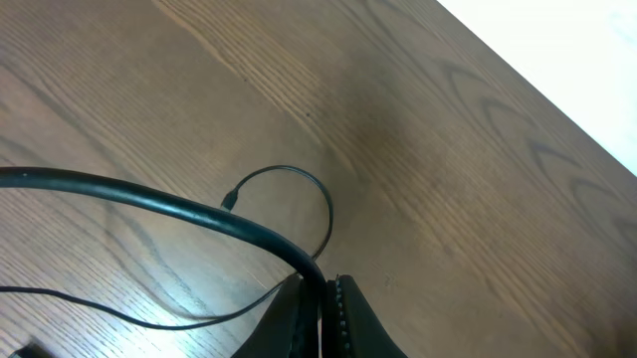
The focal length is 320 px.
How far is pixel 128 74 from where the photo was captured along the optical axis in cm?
41.9

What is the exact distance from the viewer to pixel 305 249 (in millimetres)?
421

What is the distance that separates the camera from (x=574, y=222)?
0.52m

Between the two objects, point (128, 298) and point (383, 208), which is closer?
point (128, 298)

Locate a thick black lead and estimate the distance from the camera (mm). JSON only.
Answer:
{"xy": [149, 199], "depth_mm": 83}

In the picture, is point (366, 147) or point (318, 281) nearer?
point (318, 281)

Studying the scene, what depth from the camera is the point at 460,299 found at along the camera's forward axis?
45.3cm

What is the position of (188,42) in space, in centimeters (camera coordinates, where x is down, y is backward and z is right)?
(-19.1, -44.6, -18.4)

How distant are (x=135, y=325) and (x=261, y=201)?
0.654 feet

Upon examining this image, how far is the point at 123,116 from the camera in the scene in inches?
16.00

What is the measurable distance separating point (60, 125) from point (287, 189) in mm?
286

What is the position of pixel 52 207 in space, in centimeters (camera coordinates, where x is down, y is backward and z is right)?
(3.2, -36.9, -31.0)

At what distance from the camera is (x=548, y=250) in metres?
0.50

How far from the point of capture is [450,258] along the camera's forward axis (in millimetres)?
462

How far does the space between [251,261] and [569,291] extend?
485 millimetres

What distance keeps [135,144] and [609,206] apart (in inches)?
29.30

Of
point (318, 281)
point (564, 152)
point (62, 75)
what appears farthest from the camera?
point (564, 152)

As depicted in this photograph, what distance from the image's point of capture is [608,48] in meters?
0.46
